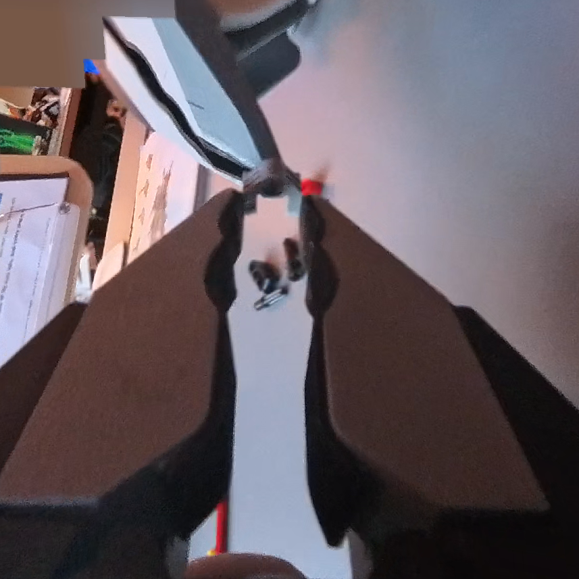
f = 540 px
further back: the spot at column 255, row 286 or the spot at column 549, row 223 - The spot at column 255, row 286.
distance from the spot at column 242, row 396 to the spot at column 507, row 67 - 7.4 in.
camera-to-spot at column 360, row 121 distance - 8.7 in.
